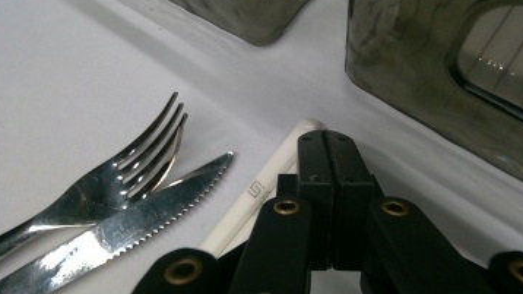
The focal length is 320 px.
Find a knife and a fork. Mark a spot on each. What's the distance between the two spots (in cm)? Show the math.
Knife: at (132, 225), depth ≈ 11.2 cm
Fork: at (119, 182), depth ≈ 11.9 cm
Gap in the image plane ≈ 1.7 cm
Depth gap = 11.9 - 11.2 = 0.7 cm
Total distance = sqrt(gap in the image plane^2 + depth gap^2) = sqrt(1.7^2 + 0.7^2) = 1.8 cm
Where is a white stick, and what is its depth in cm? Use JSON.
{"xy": [246, 205], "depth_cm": 11.2}
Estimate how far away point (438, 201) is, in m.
0.104
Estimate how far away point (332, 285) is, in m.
0.093
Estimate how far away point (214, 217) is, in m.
0.112
